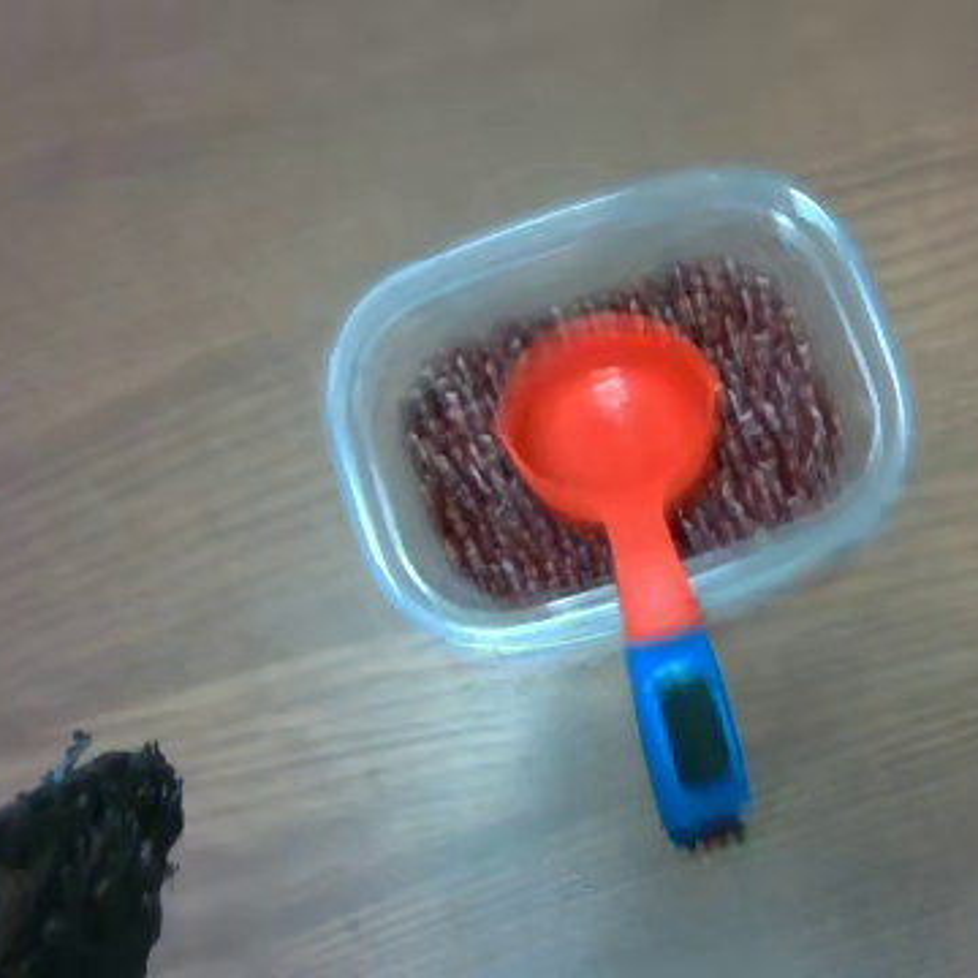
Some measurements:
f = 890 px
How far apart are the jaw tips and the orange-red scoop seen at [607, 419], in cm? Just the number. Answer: 19.7
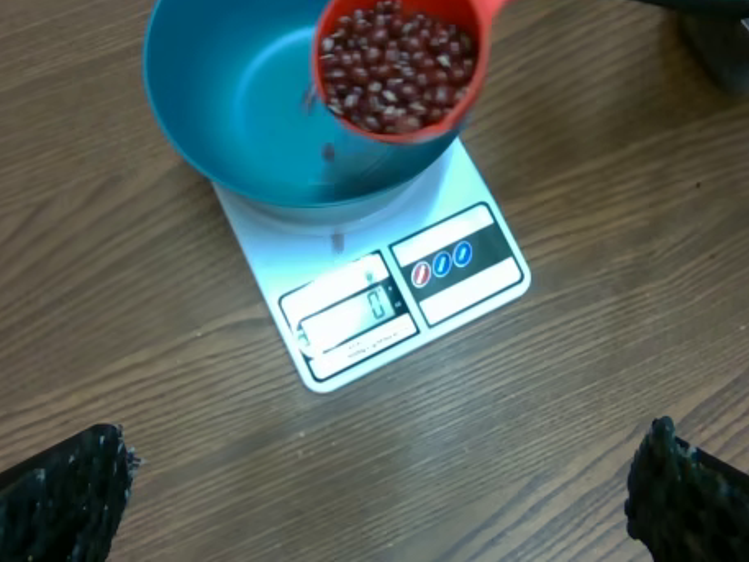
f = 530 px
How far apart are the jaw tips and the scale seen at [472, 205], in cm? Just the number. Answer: 25.3
